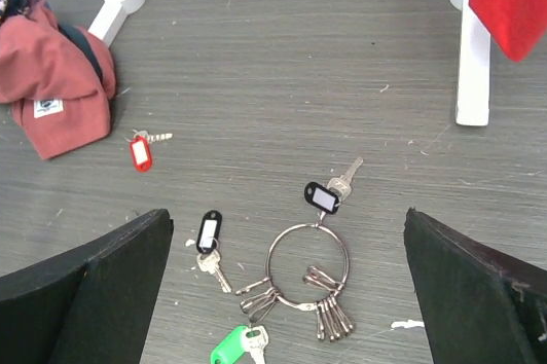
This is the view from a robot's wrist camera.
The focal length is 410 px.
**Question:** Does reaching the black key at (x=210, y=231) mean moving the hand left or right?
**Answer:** left

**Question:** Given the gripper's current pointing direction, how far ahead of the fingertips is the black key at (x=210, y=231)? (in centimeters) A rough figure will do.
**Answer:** 14 centimeters

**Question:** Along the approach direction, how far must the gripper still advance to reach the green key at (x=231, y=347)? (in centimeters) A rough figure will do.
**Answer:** 3 centimeters

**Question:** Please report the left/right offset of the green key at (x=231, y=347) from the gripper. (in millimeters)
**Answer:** left 55 millimeters

